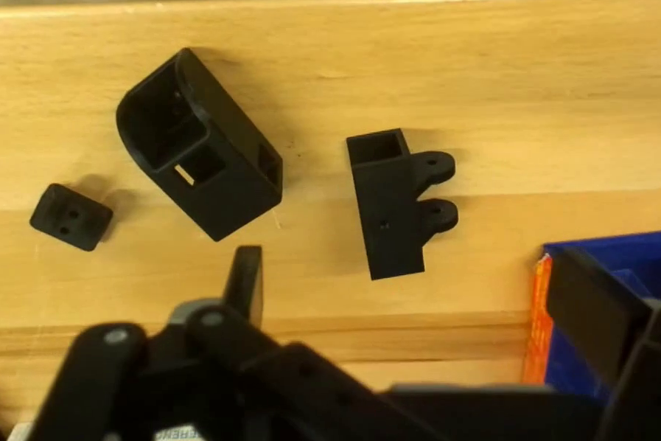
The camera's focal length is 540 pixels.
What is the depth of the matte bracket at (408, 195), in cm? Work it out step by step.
Physical size ≈ 8.3 cm
Opposite edges: (396, 129), (422, 271)
Apparent size = √((422 - 396)² + (271 - 129)²) = 144 px
Distance = focal length · physical size / apparent size = 540 · 8.3 / 144 = 31.1 cm
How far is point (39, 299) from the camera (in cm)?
36.0
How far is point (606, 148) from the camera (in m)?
0.31
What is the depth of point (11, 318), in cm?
36.8
